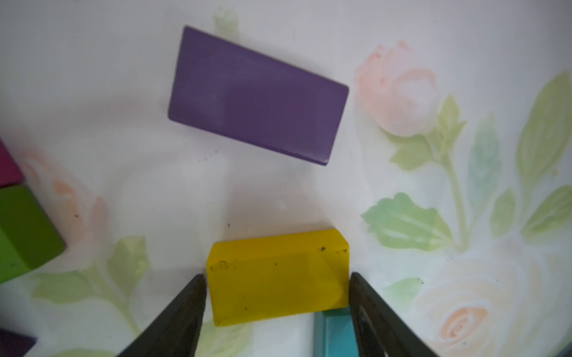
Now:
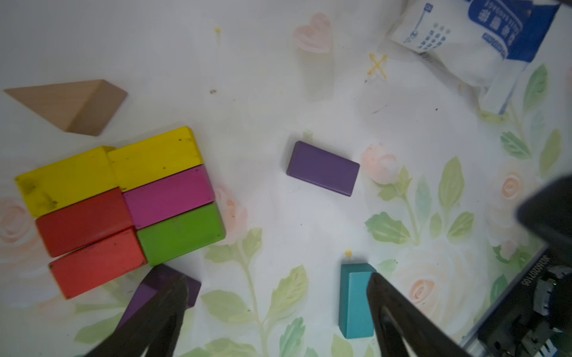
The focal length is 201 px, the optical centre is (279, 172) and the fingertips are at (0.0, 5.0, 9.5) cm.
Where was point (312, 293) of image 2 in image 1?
[263, 342]
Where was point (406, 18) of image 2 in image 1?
out of view
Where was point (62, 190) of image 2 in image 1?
out of view
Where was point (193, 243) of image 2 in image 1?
out of view
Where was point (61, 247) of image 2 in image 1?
out of view
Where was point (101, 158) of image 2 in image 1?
out of view
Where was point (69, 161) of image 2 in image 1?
out of view
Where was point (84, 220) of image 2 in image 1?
out of view
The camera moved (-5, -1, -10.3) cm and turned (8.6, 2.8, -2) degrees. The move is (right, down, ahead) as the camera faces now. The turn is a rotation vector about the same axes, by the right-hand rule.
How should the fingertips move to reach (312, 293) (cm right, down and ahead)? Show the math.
In image 1: (263, 342)
Lens distortion: small
Without the rotation = (263, 342) rotated by (-8.6, -2.8, 2) degrees = (242, 402)
Shift in y = 402 - 293 = 109 px
Pixels from centre = 402 - 172 = 230 px
Depth = (focal length · move down - pixels from centre · move ahead) / shift = (201 · (-1) - 230 · (-10.3)) / 109 = (-201 - (-2369)) / 109 = 2168 / 109 = 19.9 cm
Right of the camera ≈ 3.3 cm
Down from the camera ≈ 11.3 cm
Offset = (right, down, depth) - fingertips = (3.3, 11.3, 19.9) - (0.0, 5.0, 9.5) = (3.3, 6.3, 10.4) cm
Is that point where the fingertips would close? no
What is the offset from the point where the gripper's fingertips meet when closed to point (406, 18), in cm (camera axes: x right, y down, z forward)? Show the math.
In image 1: out of view, so can't triangulate
Depth ≈ 17.8 cm
Right of the camera ≈ 11.3 cm
Down from the camera ≈ -12.9 cm
Offset = (right, down, depth) - fingertips = (11.3, -12.9, 17.8) - (0.0, 5.0, 9.5) = (11.3, -17.9, 8.3) cm
Is that point where the fingertips would close? no
